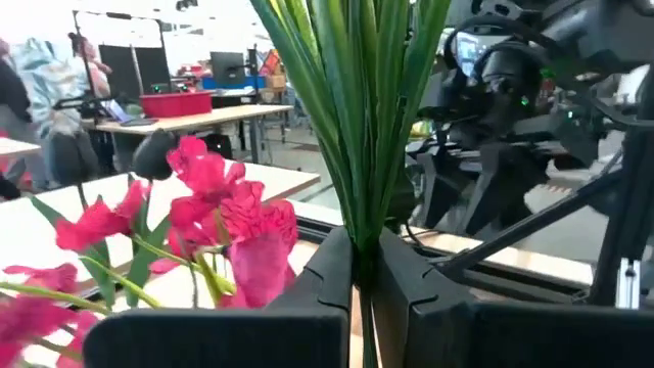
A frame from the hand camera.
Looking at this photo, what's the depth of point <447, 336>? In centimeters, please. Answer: I'd estimate 4.4 cm.
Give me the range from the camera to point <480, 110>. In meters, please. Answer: Roughly 0.295 m.
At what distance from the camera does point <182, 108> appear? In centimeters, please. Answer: It's roughly 322.5 cm from the lens.
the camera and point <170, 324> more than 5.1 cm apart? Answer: no
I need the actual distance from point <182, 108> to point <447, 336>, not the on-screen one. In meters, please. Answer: My estimate is 3.583 m.
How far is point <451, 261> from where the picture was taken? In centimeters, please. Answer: Roughly 59.0 cm from the viewpoint.
